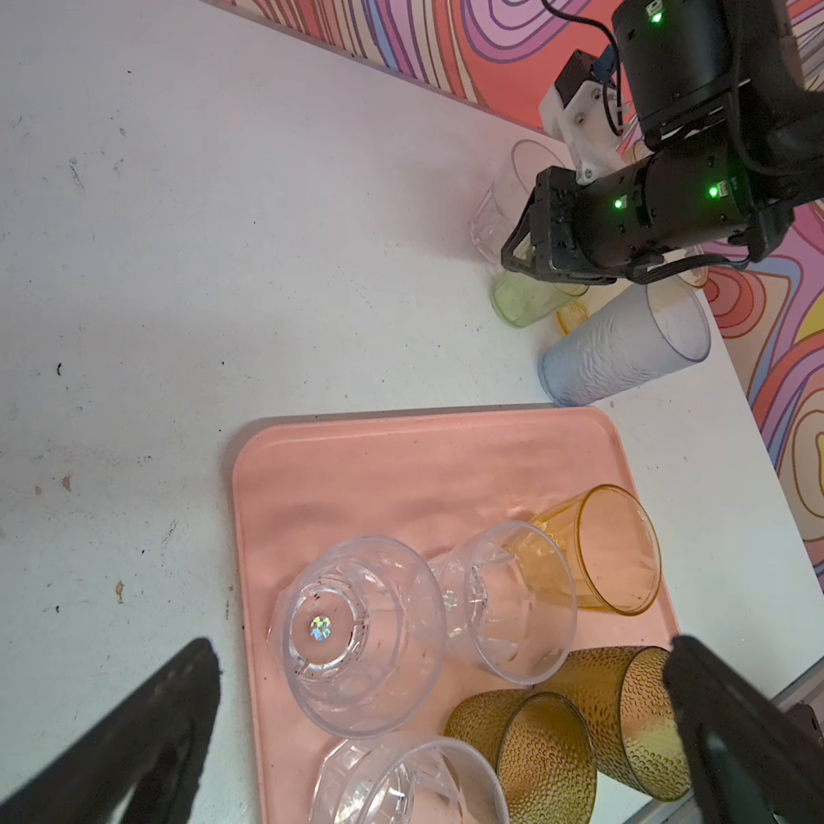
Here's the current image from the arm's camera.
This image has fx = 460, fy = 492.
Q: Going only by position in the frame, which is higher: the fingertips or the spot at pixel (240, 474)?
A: the spot at pixel (240, 474)
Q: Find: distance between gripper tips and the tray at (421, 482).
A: 268 mm
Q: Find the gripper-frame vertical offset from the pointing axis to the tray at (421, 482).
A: down: 127 mm
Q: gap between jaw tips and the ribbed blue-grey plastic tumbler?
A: 334 mm
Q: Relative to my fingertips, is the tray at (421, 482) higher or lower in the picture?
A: higher
